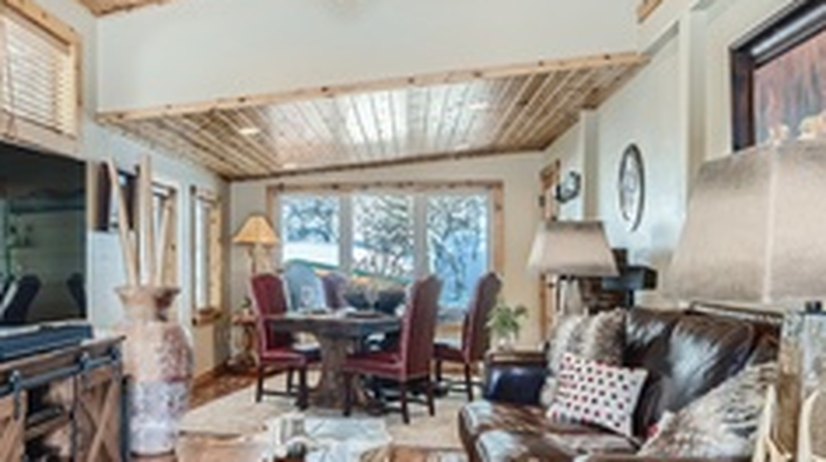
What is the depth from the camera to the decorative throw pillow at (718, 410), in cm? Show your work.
Edge pixels: (639, 453), (775, 374)
Physical size across the view ≈ 41.6 cm
Apparent size = √((775 − 639)² + (453 − 374)²) = 157 px
Focal length ≈ 730 px
Distance from the camera = focal length × physical size / apparent size = 730 × 41.6 / 157 = 193.4 cm
